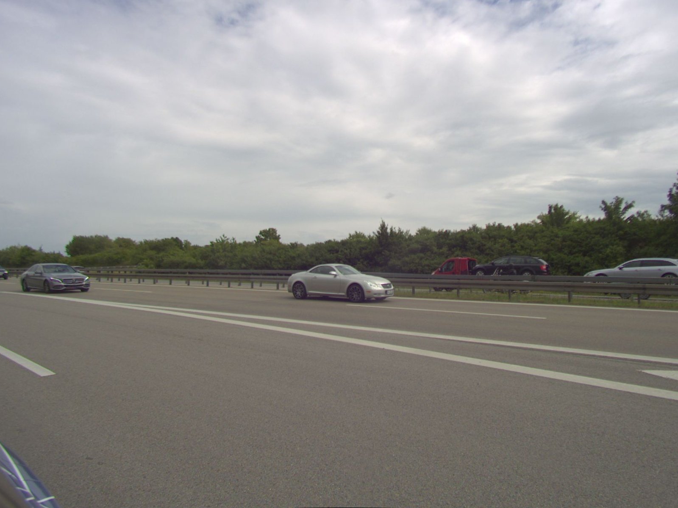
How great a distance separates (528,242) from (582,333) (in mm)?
28960

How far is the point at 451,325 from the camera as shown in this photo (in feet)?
30.6

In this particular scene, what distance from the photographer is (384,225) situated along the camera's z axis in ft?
137

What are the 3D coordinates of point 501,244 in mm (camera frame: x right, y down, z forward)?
(13827, -812, 35674)

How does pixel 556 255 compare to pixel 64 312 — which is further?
pixel 556 255

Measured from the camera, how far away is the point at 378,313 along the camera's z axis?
12.0 meters

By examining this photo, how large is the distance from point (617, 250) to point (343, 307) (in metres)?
25.8

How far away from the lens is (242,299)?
17209 mm

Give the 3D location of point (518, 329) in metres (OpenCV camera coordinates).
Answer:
(3.68, 1.51, 8.59)

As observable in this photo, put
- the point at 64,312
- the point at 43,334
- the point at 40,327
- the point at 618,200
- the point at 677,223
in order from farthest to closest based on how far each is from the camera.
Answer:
the point at 618,200, the point at 677,223, the point at 64,312, the point at 40,327, the point at 43,334

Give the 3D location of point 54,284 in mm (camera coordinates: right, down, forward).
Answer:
(-14836, 1539, 22359)

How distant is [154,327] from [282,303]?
5.88m

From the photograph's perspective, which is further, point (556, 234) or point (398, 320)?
point (556, 234)

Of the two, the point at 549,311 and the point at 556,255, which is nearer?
the point at 549,311

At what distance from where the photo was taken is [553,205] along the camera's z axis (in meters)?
36.1

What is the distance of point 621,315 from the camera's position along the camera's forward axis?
10988 mm

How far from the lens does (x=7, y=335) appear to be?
28.8 feet

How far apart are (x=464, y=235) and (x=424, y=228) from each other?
831 inches

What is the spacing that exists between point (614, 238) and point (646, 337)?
27.8 m

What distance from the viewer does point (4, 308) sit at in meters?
14.2

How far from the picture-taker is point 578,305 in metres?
13.8

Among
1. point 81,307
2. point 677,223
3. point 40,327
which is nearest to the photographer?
point 40,327

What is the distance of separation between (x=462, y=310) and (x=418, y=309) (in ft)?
4.18
